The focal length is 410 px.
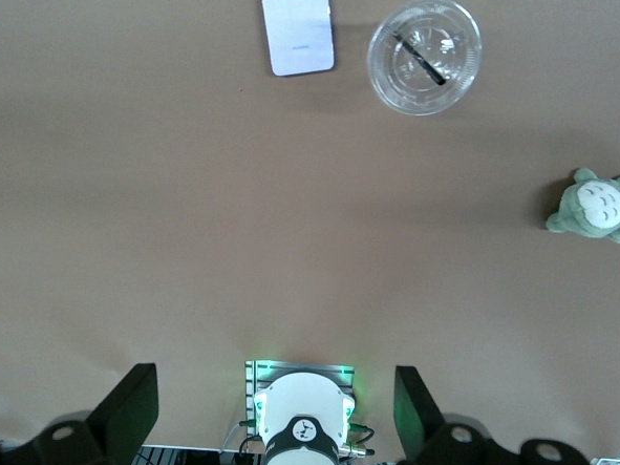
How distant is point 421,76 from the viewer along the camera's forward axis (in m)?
0.368

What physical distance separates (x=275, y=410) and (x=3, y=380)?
21.18 inches

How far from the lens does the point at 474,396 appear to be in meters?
0.760

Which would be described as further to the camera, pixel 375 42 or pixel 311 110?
pixel 311 110

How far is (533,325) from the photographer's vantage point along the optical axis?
2.224 ft

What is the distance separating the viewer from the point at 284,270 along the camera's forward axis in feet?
2.091

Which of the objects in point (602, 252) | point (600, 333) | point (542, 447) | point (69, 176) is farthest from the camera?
point (600, 333)

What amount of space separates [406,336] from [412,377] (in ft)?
1.930

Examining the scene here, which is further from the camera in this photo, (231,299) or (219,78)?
(231,299)

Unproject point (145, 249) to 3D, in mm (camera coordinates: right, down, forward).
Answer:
(-255, 26, 625)

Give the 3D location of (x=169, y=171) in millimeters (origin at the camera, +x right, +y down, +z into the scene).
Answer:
(-196, -85, 564)

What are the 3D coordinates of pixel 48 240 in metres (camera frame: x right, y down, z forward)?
(-0.405, 0.013, 0.622)

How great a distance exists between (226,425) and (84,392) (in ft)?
0.927

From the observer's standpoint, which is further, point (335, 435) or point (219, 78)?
point (335, 435)

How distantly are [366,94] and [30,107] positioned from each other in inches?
17.29

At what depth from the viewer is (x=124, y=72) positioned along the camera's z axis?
0.502 m

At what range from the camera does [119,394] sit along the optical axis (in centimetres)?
12.5

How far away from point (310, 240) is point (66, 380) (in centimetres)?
56.0

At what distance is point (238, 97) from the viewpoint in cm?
51.5

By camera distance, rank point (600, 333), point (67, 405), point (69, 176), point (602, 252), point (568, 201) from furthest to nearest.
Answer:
point (67, 405) > point (600, 333) > point (602, 252) > point (69, 176) > point (568, 201)

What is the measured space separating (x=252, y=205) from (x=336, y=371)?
35.3 cm

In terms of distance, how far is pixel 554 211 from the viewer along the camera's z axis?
0.580 m

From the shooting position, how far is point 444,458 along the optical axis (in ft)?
0.316
